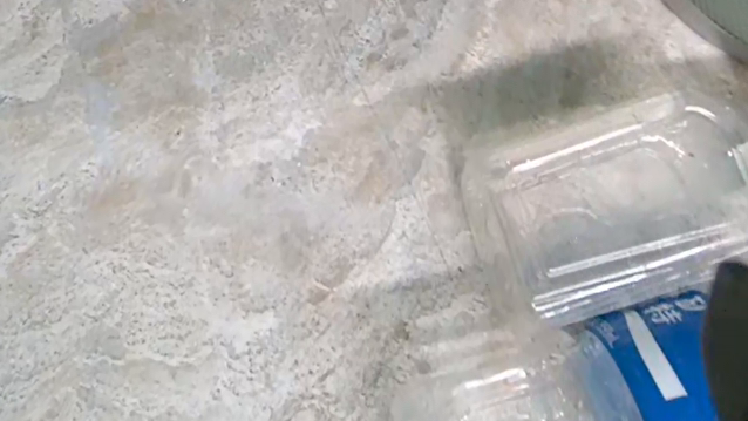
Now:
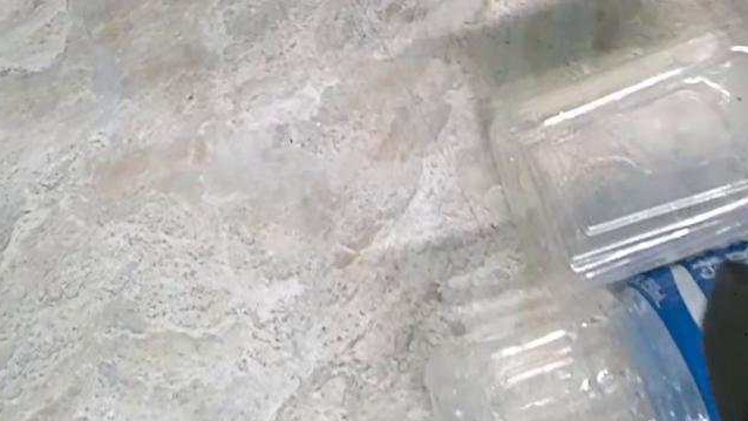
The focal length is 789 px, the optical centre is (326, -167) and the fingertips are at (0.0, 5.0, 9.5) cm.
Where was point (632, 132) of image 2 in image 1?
[594, 186]
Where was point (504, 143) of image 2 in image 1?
[474, 190]
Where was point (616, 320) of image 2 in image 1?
[572, 359]
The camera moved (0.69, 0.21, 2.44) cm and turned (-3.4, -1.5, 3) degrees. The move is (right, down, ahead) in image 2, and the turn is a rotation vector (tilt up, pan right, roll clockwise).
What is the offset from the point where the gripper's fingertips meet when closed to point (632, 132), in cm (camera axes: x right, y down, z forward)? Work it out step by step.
Match in image 1: (594, 186)
Lens distortion: small, but non-square pixels can throw off triangulation
Estimated depth ≈ 30.3 cm
Right of the camera ≈ 11.8 cm
Down from the camera ≈ 10.7 cm
From the fingertips = (right, down, depth) - fingertips = (11.8, 10.7, 30.3) - (0.0, 5.0, 9.5) = (11.8, 5.7, 20.8) cm
Between the fingers? no
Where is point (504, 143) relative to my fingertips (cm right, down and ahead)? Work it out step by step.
Match in image 1: (474, 190)
Lens distortion: small, but non-square pixels can throw off triangulation
Estimated depth ≈ 29.5 cm
Right of the camera ≈ 6.7 cm
Down from the camera ≈ 10.8 cm
From the fingertips = (right, down, depth) - fingertips = (6.7, 10.8, 29.5) - (0.0, 5.0, 9.5) = (6.7, 5.8, 20.0) cm
Between the fingers? no
